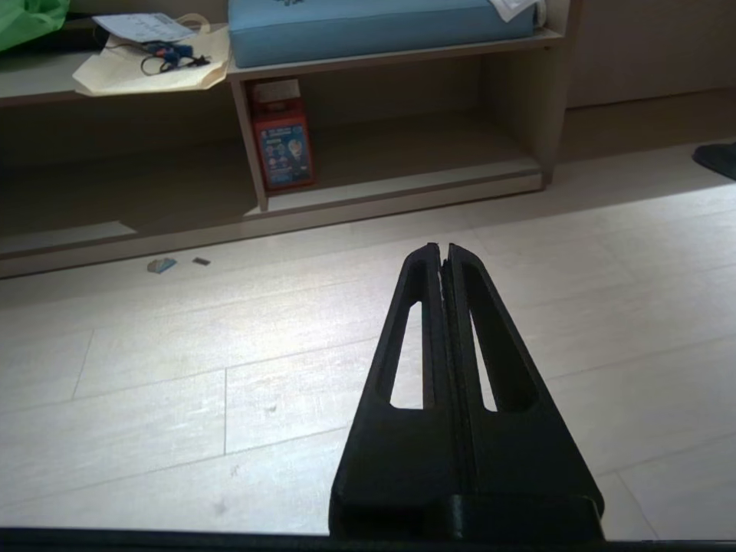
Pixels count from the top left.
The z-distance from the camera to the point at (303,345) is 103.4 cm.
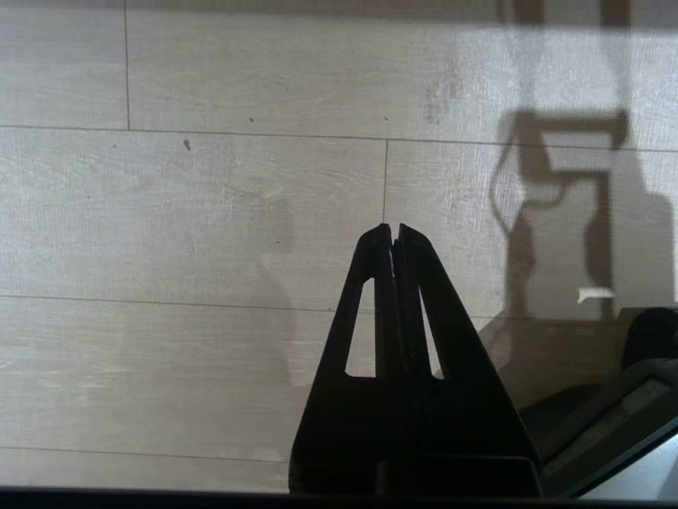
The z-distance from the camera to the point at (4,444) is 58.9 cm.
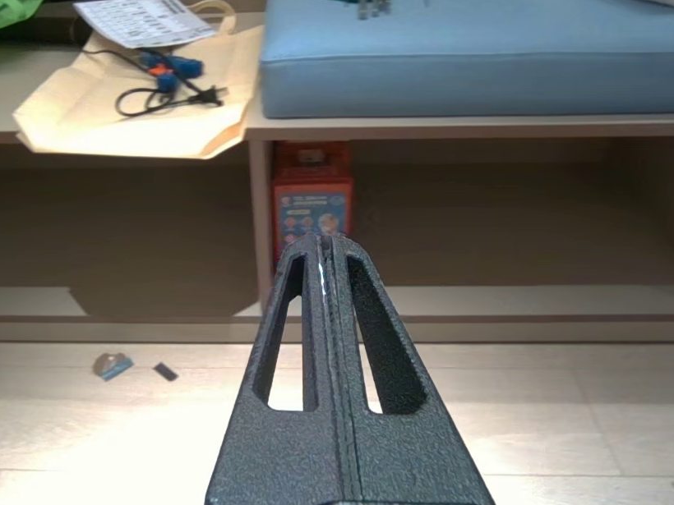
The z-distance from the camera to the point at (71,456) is 76.4 cm.
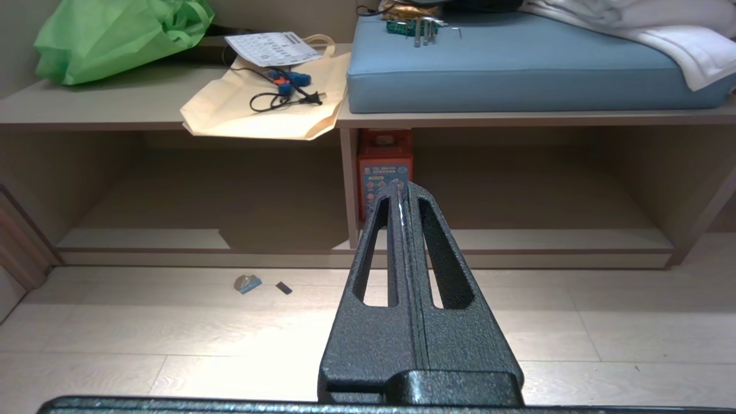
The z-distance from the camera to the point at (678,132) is 89.6 cm.
